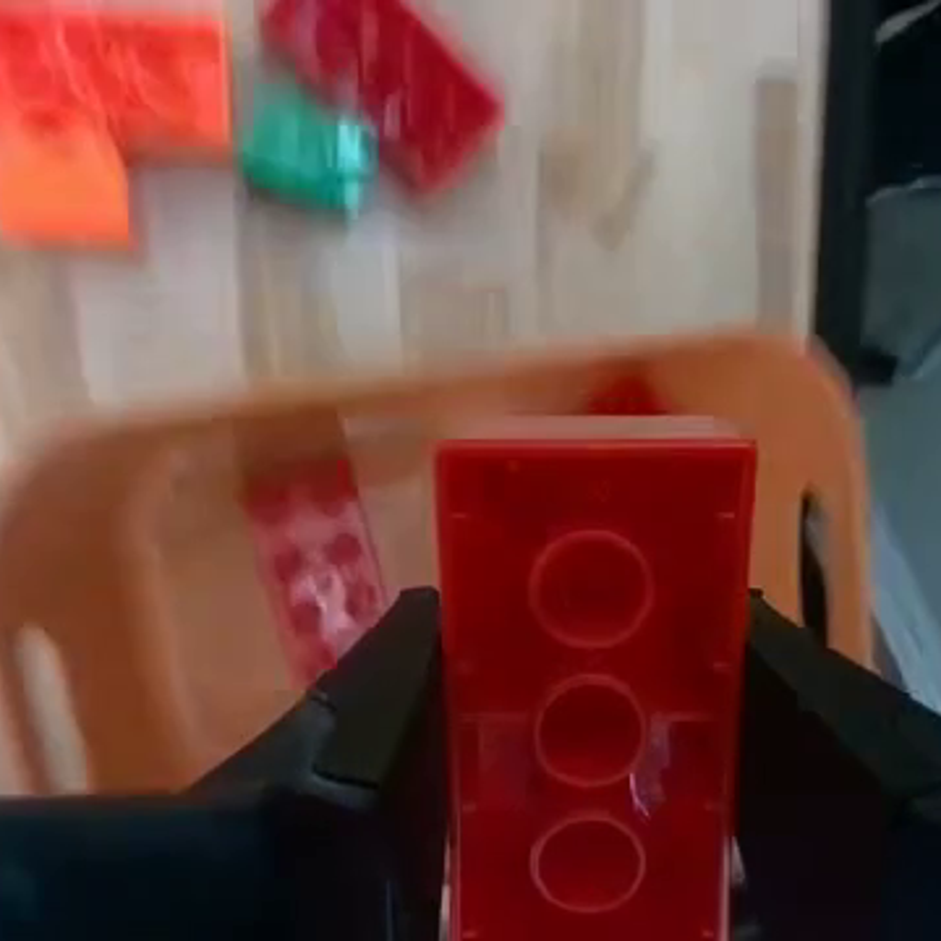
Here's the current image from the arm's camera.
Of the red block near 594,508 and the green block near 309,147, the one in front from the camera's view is the red block.
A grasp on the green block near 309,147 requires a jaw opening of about 1.3 inches.
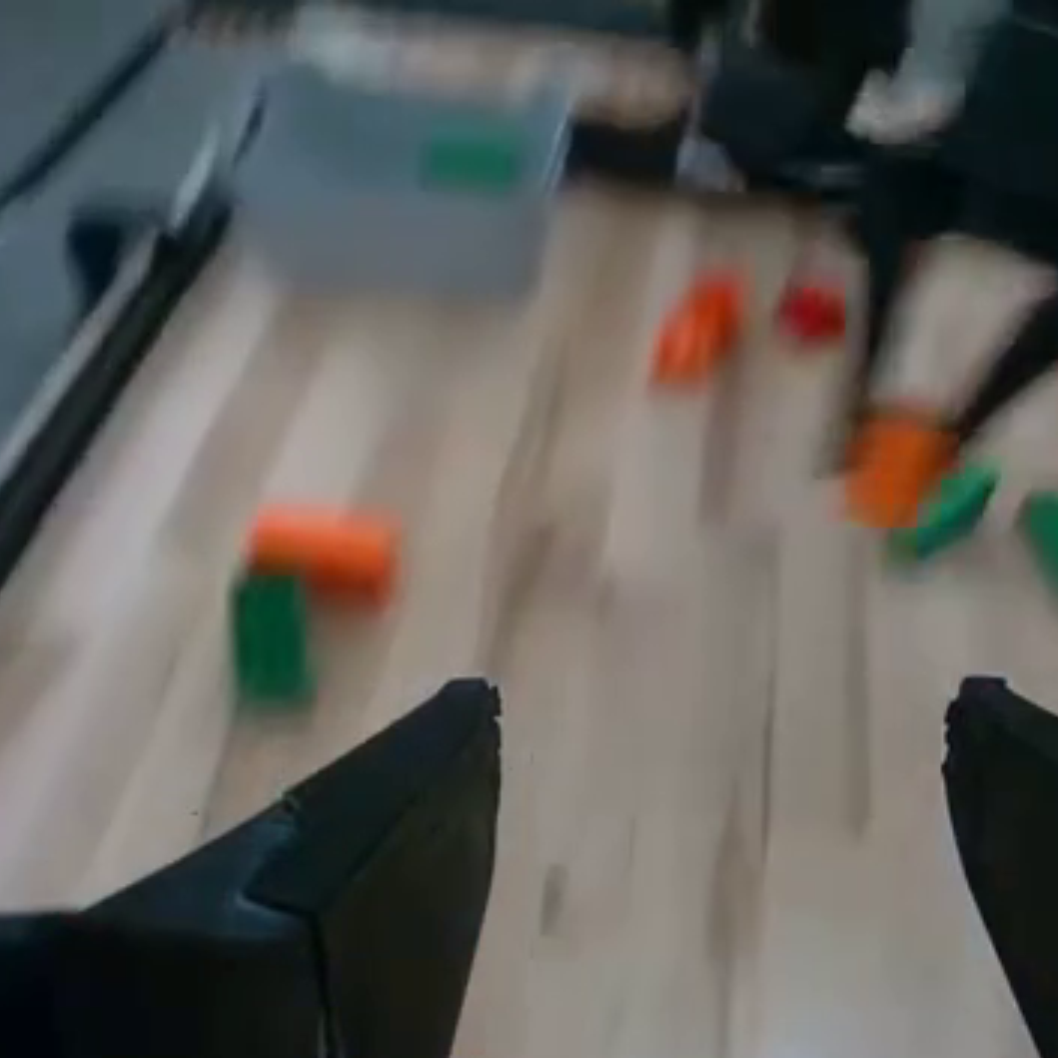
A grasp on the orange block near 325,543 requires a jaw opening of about 1.5 inches.
